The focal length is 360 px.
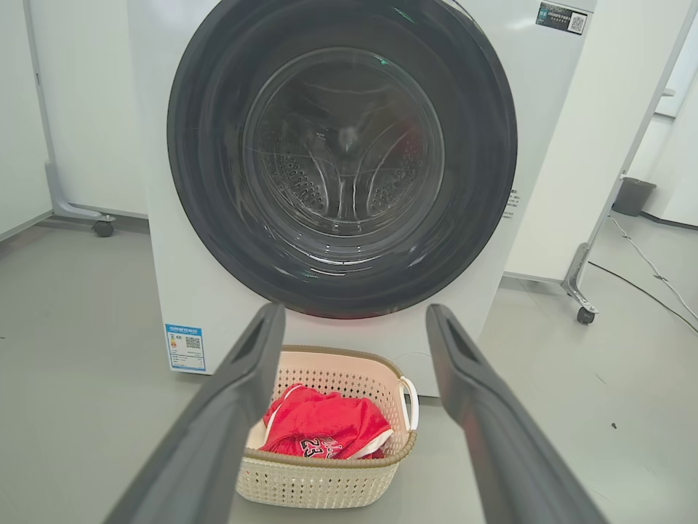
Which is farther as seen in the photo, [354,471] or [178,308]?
[178,308]

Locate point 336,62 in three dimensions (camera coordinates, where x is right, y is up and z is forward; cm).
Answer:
(-1.4, 23.9, 43.5)

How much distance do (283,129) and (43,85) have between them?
1.003m

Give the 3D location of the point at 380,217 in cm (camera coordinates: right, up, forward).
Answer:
(4.9, 6.5, 53.4)

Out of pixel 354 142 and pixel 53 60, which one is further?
pixel 53 60

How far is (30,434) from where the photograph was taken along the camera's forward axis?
1.640 ft

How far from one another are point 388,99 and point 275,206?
20.7 centimetres

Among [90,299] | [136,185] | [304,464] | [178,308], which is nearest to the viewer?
[304,464]

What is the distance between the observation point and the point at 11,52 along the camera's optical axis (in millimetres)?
911

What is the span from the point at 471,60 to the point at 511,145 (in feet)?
0.359

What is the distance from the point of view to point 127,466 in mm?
492

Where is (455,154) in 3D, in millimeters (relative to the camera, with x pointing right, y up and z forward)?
(140, 140, 465)

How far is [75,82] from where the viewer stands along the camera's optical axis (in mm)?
1016

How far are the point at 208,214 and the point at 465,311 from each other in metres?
0.421

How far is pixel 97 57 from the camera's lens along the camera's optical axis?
987 millimetres

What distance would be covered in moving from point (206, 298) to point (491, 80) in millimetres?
511

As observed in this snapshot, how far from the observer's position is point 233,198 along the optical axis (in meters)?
0.482

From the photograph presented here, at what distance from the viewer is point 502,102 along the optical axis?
423mm

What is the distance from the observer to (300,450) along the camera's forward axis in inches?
18.74

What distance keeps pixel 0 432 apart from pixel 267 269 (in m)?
0.450

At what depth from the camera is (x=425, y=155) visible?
477mm

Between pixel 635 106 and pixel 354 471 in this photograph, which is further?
pixel 635 106

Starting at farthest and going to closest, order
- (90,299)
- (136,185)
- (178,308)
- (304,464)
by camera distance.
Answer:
(136,185)
(90,299)
(178,308)
(304,464)
